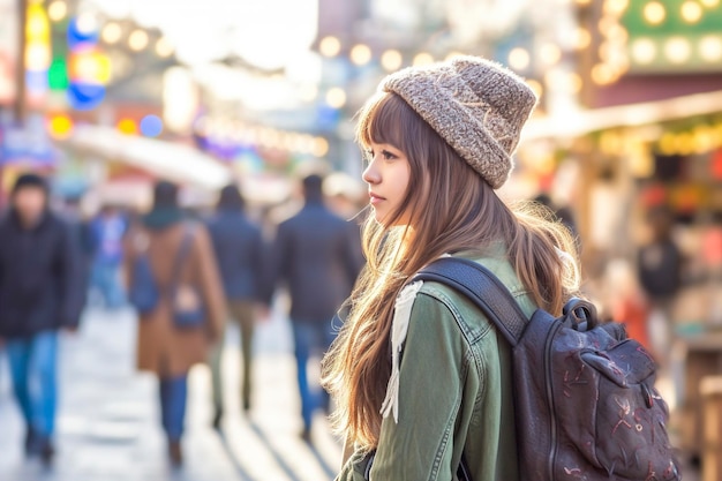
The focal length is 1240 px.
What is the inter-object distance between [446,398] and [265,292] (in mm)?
7986

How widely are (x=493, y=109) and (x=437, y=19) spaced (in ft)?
140

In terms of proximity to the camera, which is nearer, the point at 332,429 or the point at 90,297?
the point at 332,429

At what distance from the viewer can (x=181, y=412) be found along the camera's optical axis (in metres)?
8.48

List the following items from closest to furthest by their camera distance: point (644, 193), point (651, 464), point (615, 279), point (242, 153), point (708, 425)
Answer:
point (651, 464) → point (708, 425) → point (615, 279) → point (644, 193) → point (242, 153)

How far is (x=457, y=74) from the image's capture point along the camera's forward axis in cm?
256

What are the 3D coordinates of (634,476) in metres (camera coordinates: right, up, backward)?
(0.50, -0.43, -2.28)

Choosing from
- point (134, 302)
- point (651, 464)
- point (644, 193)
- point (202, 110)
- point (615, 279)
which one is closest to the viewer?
point (651, 464)

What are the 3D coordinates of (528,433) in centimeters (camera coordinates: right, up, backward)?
(32, -36, -234)

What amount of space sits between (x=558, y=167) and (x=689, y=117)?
538 centimetres

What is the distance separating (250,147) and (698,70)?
42818 millimetres

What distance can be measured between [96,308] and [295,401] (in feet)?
40.2

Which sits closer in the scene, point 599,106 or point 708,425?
point 708,425

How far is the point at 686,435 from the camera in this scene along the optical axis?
8484mm

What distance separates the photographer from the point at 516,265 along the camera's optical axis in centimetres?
252

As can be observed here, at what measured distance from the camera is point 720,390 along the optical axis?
656 centimetres

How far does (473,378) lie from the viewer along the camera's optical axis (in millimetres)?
2324

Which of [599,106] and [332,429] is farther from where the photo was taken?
[599,106]

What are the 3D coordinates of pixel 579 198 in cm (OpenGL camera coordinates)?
(208, 39, -1181)

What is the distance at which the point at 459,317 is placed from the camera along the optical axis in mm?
2311

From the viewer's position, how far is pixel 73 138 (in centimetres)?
2783

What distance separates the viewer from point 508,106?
2.58m

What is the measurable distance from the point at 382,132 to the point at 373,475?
69cm
